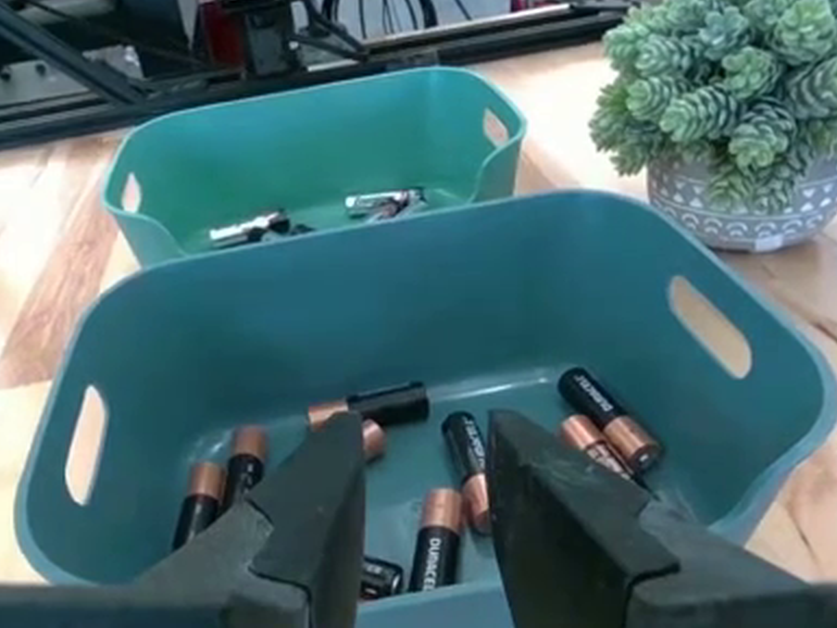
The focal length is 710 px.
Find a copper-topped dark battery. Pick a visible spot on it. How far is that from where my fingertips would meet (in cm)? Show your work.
Where the fingertips would meet: at (419, 447), depth ~ 10.9 cm
Copper-topped dark battery: at (588, 396), depth ~ 26.5 cm
Ahead = object depth - fingertip depth = 26.5 - 10.9 = 15.6 cm
Right of the fingertips ~ 7.8 cm
Down from the fingertips ~ 0.7 cm
Total distance = sqrt(ahead**2 + right**2 + down**2) = sqrt(15.6**2 + 7.8**2 + 0.7**2) = 17.5 cm
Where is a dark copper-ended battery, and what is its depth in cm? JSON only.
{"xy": [205, 474], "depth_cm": 26.0}
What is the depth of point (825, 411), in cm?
16.3
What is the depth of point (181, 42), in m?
1.040
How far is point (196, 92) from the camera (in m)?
0.684
